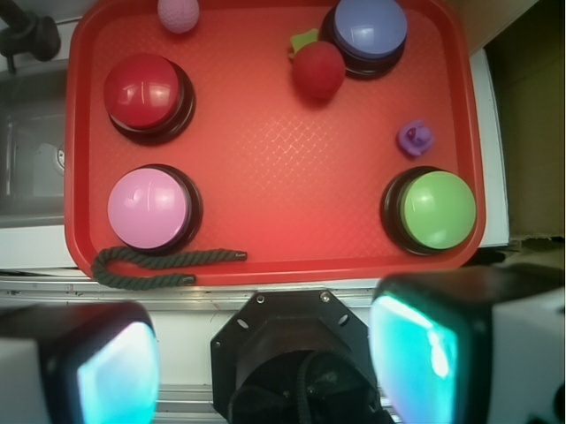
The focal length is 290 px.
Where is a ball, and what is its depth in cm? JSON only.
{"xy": [319, 68], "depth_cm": 25.0}
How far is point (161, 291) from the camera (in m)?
0.28
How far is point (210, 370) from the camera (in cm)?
28.1
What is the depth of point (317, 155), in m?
0.29
